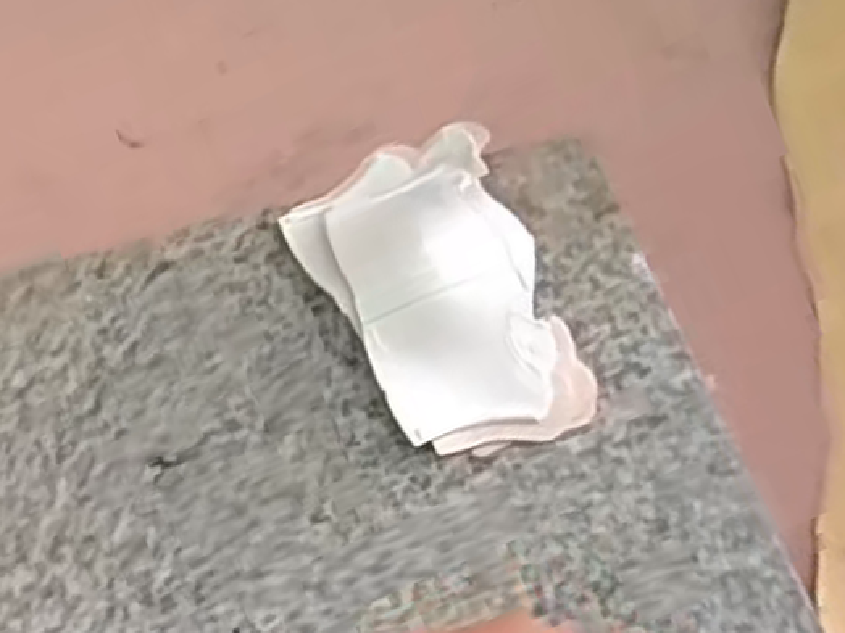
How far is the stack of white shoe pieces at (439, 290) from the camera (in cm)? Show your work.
Endpoints: (373, 154), (503, 448)
Actual size: about 11.5 cm
Apparent size = sqrt((503 - 373)^2 + (448 - 154)^2) = 321 px
Focal length: about 1210 px
Depth = focal length * actual size / apparent size = 1210 * 11.5 / 321 = 43.3 cm
